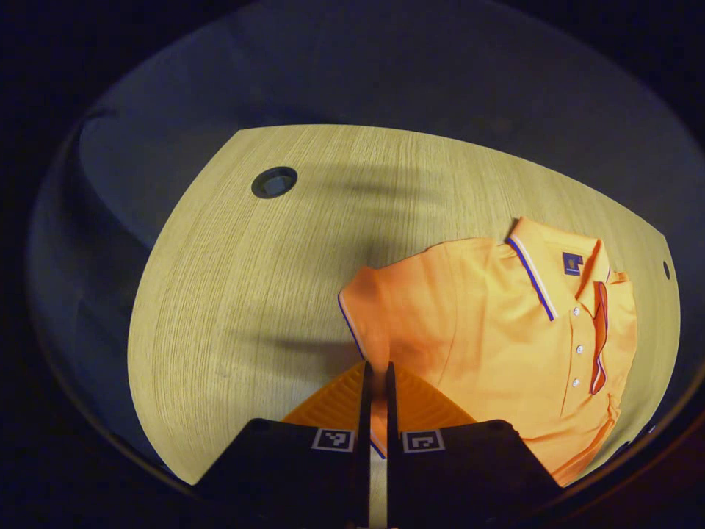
> The point at (334, 319) is how far from the camera? Tell me briefly.
19 centimeters or so.
> i need the depth for the point at (323, 421)
Tell me briefly.
Approximately 8 centimeters.
> How far back from the lens is the point at (479, 214)? Tell me briefly.
Roughly 23 centimeters from the viewpoint.
> Where along the depth axis is the point at (219, 276), counting from the camera? Tell me briefly.
21 centimeters, roughly.
> Measured from the camera, is the point at (405, 198) farther than the point at (289, 106)? Reply YES or NO.
NO
